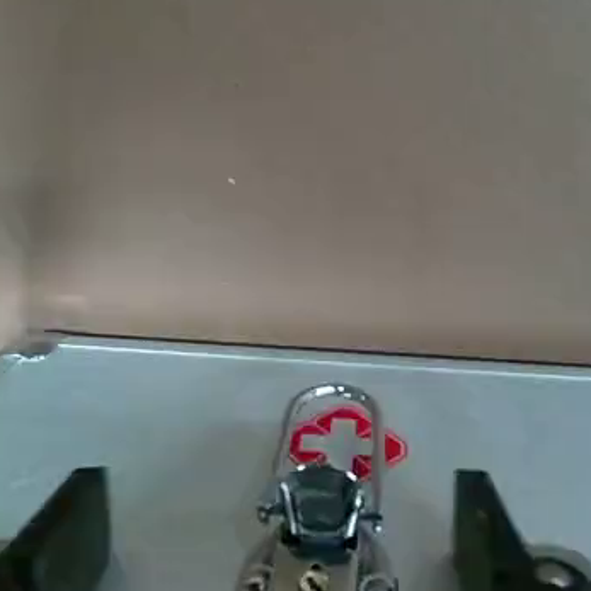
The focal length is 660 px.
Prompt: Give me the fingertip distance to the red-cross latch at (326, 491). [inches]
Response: 0.8

